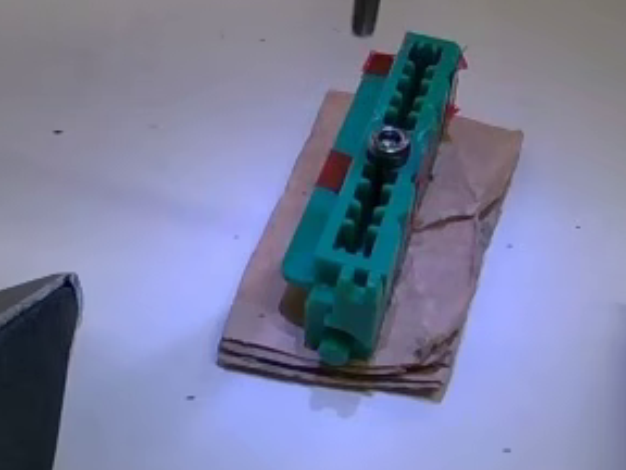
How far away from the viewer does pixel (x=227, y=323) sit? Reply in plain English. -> The range from the camera to pixel (x=227, y=323) is 10.2 centimeters.
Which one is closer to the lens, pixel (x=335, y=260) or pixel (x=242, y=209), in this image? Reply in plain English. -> Between pixel (x=335, y=260) and pixel (x=242, y=209), the one more in the foreground is pixel (x=335, y=260).
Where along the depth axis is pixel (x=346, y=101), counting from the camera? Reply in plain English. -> Pixel (x=346, y=101) lies at roughly 13.1 centimeters from the camera.
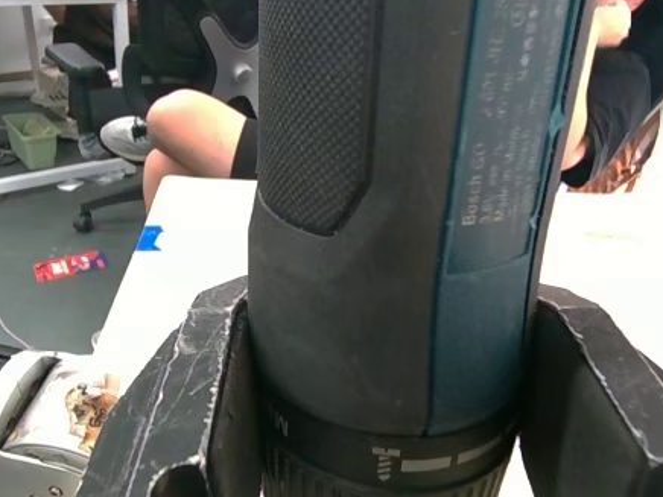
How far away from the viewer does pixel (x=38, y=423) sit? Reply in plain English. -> The range from the camera to pixel (x=38, y=423) is 22.9 centimeters.
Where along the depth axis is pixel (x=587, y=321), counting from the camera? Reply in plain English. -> Pixel (x=587, y=321) lies at roughly 7.1 centimeters from the camera.
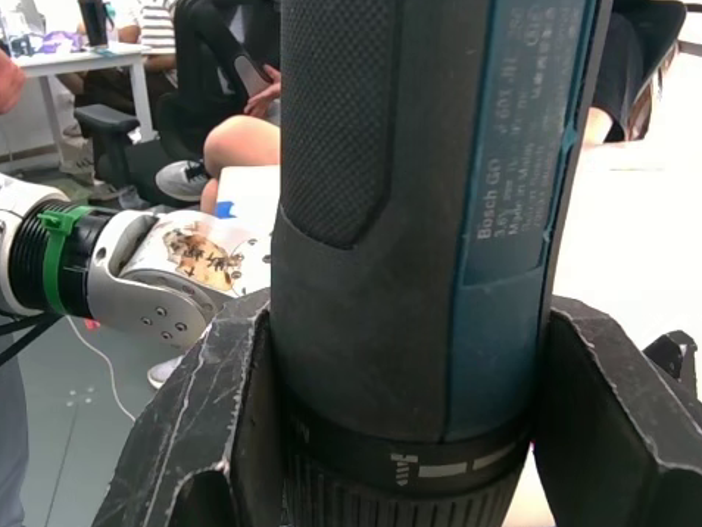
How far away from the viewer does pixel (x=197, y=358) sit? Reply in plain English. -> The range from the camera to pixel (x=197, y=358) is 7.0 centimeters.
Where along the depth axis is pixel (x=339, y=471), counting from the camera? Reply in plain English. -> Pixel (x=339, y=471) lies at roughly 7.6 centimeters from the camera.
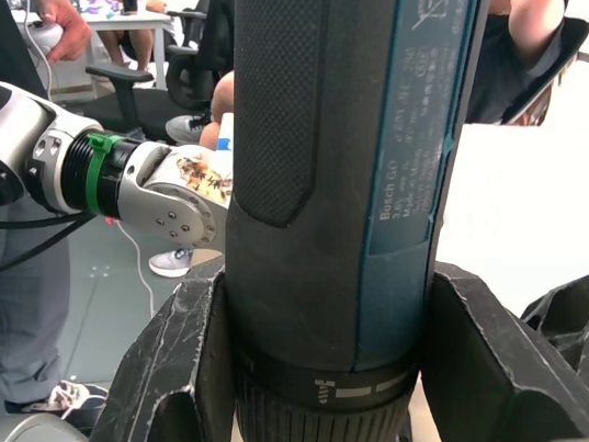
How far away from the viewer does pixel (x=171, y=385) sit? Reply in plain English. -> The range from the camera to pixel (x=171, y=385) is 5.8 centimeters.
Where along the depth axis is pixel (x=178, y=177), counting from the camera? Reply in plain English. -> Pixel (x=178, y=177) lies at roughly 26.6 centimeters from the camera.
